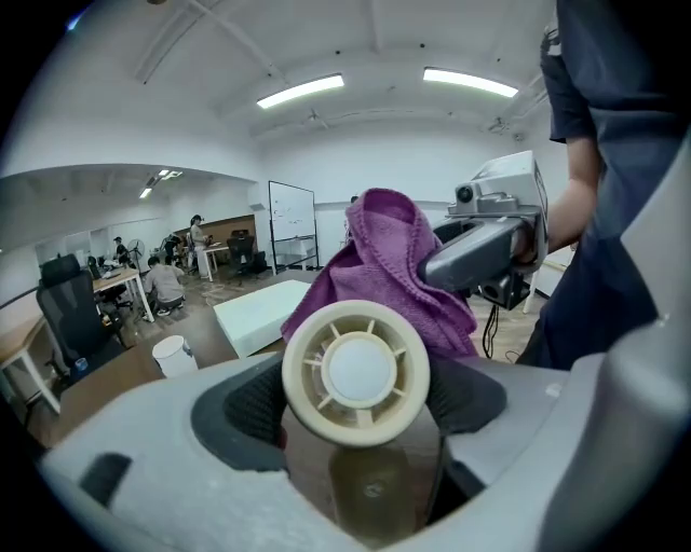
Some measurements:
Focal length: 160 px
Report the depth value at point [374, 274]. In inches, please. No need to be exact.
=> 4 inches.
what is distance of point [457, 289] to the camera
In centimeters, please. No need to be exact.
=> 9 centimeters.
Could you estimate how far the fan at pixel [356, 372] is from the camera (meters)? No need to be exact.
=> 0.06 meters.
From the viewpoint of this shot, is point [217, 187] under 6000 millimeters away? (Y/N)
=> Y.
